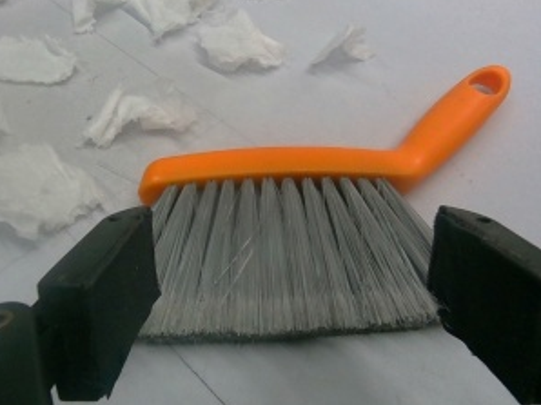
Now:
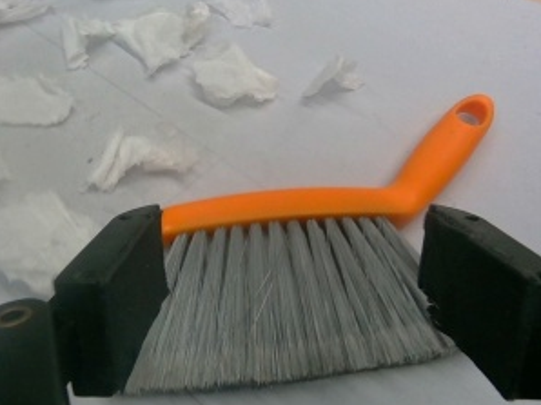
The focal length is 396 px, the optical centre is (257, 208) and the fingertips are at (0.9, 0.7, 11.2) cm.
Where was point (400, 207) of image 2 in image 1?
[403, 170]
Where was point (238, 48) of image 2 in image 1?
[246, 14]
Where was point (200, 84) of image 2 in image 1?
[205, 48]
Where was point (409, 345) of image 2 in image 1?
[402, 307]
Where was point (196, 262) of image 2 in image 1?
[185, 212]
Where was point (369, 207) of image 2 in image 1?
[369, 168]
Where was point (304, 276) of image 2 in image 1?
[294, 233]
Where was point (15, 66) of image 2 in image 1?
[24, 28]
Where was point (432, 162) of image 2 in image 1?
[441, 127]
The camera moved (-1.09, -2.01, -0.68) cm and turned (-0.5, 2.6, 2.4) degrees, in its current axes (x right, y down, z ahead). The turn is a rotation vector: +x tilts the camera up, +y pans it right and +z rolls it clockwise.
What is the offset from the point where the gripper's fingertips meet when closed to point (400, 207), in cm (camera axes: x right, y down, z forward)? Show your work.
Match in image 1: (403, 170)
Lens distortion: small
Corrected for the turn = (403, 170) rotated by (0.5, -2.6, -2.4) degrees = (381, 161)
Disparity in y = 161 − 207 = -46 px
Pixels from centre = 161 − 208 = -47 px
Depth = (focal length × move down − pixels from centre × move ahead) ÷ disparity = (396 × (-2.01) − (-47) × (-0.68)) ÷ (-46) = (-795.96 − 31.96) ÷ (-46) = -827.92 ÷ (-46) = 18.0 cm
Right of the camera = (x − centre x) × depth ÷ focal length = (400 − 257) × 18.0 ÷ 396 = 6.5 cm
Down from the camera = (y − centre y) × depth ÷ focal length = (207 − 208) × 18.0 ÷ 396 = 0.0 cm
Offset = (right, down, depth) − fingertips = (6.5, 0.0, 18.0) − (0.9, 0.7, 11.2) = (5.6, -0.7, 6.8) cm
Between the fingers? no
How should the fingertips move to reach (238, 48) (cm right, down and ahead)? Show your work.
Match in image 1: (246, 14)
Lens distortion: small
Corrected for the turn = (246, 14) rotated by (0.5, -2.6, -2.4) degrees = (220, 10)
Disparity in y = 10 − 48 = -38 px
Pixels from centre = 10 − 208 = -198 px
Depth = (focal length × move down − pixels from centre × move ahead) ÷ disparity = (396 × (-2.01) − (-198) × (-0.68)) ÷ (-38) = (-795.96 − 134.64) ÷ (-38) = -930.6 ÷ (-38) = 24.5 cm
Right of the camera = (x − centre x) × depth ÷ focal length = (238 − 257) × 24.5 ÷ 396 = -1.2 cm
Down from the camera = (y − centre y) × depth ÷ focal length = (48 − 208) × 24.5 ÷ 396 = -9.9 cm
Offset = (right, down, depth) − fingertips = (-1.2, -9.9, 24.5) − (0.9, 0.7, 11.2) = (-2.1, -10.6, 13.3) cm
Between the fingers? no
